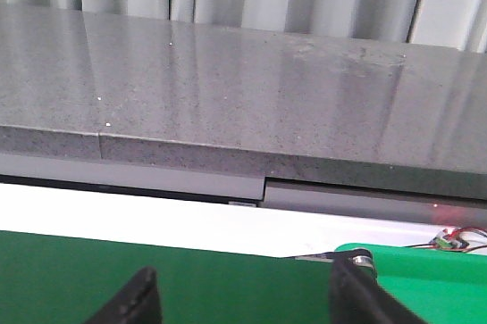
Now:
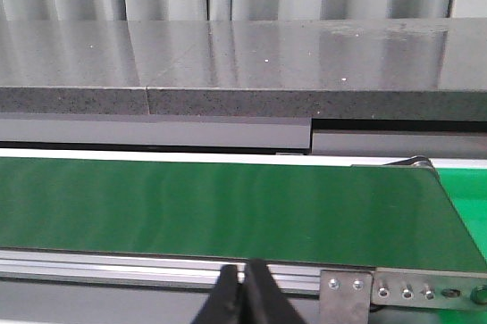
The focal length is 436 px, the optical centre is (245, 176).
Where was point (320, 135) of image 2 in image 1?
[273, 189]
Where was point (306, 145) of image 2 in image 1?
[259, 197]
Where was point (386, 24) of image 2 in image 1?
[347, 48]
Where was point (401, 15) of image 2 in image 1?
[364, 32]
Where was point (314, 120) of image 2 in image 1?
[267, 178]
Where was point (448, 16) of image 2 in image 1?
[407, 41]
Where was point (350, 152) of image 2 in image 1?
[300, 206]
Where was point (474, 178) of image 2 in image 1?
[409, 260]
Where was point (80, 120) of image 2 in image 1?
[27, 156]
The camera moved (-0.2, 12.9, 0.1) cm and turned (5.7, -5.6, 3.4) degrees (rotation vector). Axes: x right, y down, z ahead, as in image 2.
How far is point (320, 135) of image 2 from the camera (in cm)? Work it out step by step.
Match in image 1: (273, 189)
Lens distortion: small
With the camera's turn undone = (273, 189) rotated by (-5.7, 5.6, -3.4) degrees = (319, 230)
Shift in y = 230 - 135 = 95 px
Pixels from centre = 230 - 176 = 54 px
Depth = (focal length · move down - pixels from centre · move ahead) / shift = (436 · 12.9 - 54 · 0.1) / 95 = (5624.4 - 5.4) / 95 = 5619 / 95 = 59.1 cm
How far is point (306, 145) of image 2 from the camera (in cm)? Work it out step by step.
Match in image 1: (259, 197)
Lens distortion: small
With the camera's turn undone = (259, 197) rotated by (-5.7, 5.6, -3.4) degrees = (305, 239)
Shift in y = 239 - 145 = 94 px
Pixels from centre = 239 - 176 = 63 px
Depth = (focal length · move down - pixels from centre · move ahead) / shift = (436 · 12.9 - 63 · 0.1) / 94 = (5624.4 - 6.3) / 94 = 5618.1 / 94 = 59.8 cm
